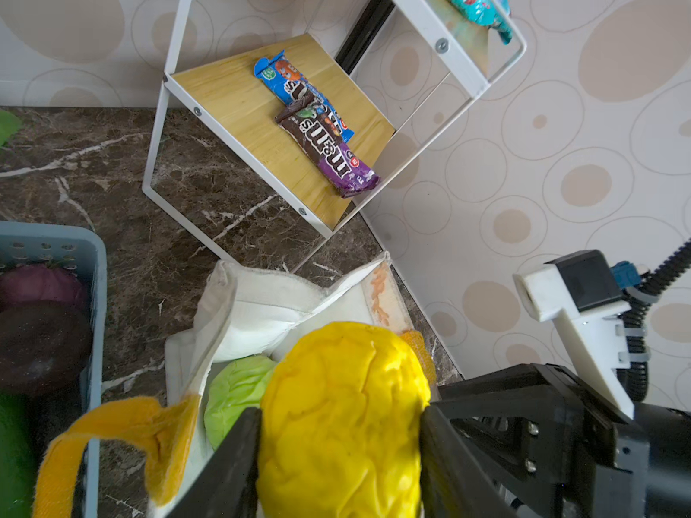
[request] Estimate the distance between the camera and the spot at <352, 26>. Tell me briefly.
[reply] I'd say 548 millimeters.
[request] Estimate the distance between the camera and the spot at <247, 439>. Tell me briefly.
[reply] I'd say 79 millimeters.
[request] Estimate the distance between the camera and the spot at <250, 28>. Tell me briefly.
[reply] I'd say 433 millimeters.
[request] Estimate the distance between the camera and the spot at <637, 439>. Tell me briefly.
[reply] I'd say 142 millimeters.
